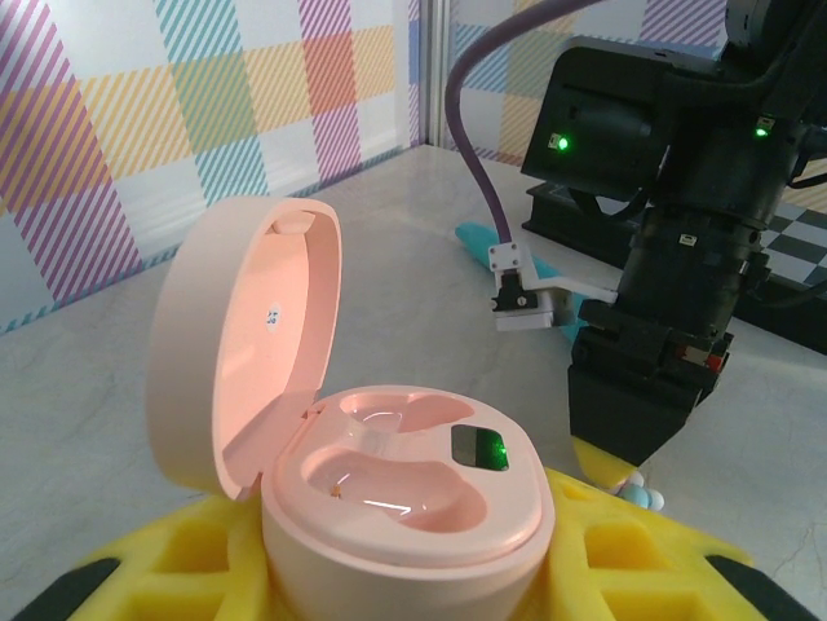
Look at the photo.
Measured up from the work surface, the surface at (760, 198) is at 6.4 inches.
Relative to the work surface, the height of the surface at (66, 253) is 1.2 inches.
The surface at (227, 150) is 2.8 inches above the work surface.
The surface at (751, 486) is 0.0 inches above the work surface.
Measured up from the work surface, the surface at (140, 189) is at 2.5 inches.
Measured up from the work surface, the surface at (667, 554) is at 7.6 inches.
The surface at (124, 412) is 0.0 inches above the work surface.
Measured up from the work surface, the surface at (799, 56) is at 8.7 inches.
